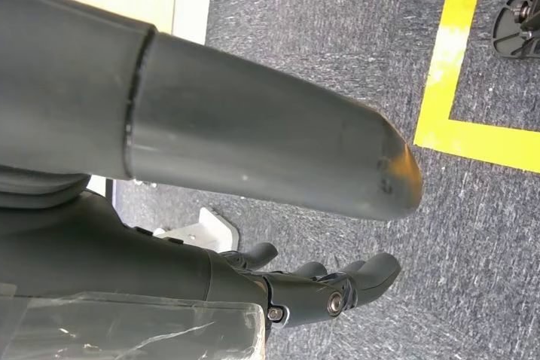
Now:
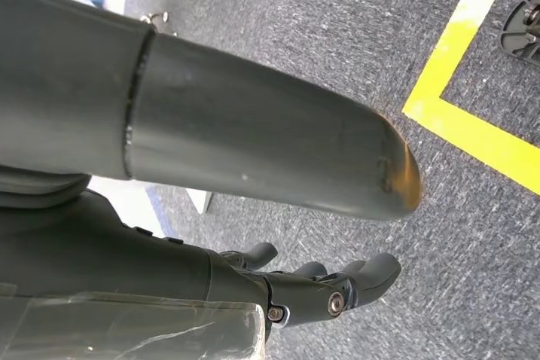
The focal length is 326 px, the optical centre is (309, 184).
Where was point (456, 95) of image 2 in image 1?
[465, 111]
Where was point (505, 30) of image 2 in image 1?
[495, 37]
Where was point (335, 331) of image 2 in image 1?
out of view
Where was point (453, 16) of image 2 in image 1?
[437, 42]
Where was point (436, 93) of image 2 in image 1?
[444, 115]
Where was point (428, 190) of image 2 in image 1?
[469, 215]
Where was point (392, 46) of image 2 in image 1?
[384, 86]
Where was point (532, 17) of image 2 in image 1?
[522, 14]
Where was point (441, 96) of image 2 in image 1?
[451, 117]
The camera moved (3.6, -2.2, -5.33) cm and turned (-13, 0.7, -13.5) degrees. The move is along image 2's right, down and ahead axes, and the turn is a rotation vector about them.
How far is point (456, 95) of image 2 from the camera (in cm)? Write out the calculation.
Same point in image 1: (465, 111)
Lens distortion: small
Without the rotation = (465, 111) rotated by (13, -0.7, 13.5) degrees = (493, 71)
Shift in x = 493 - 456 = 37 px
Pixels from centre = 493 - 309 = 184 px
Depth = (focal length * move right - pixels from centre * move ahead) / shift = (326 * 3.6 - 184 * (-5.33)) / 37 = (1173.6 - (-980.72)) / 37 = 2154.32 / 37 = 58.2 cm
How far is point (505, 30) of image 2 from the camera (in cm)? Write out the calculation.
Same point in image 1: (495, 37)
Lens distortion: small
Without the rotation = (495, 37) rotated by (13, -0.7, 13.5) degrees = (554, -5)
Shift in x = 554 - 505 = 49 px
Pixels from centre = 554 - 309 = 245 px
Depth = (focal length * move right - pixels from centre * move ahead) / shift = (326 * 3.6 - 245 * (-5.33)) / 49 = (1173.6 - (-1305.85)) / 49 = 2479.45 / 49 = 50.6 cm
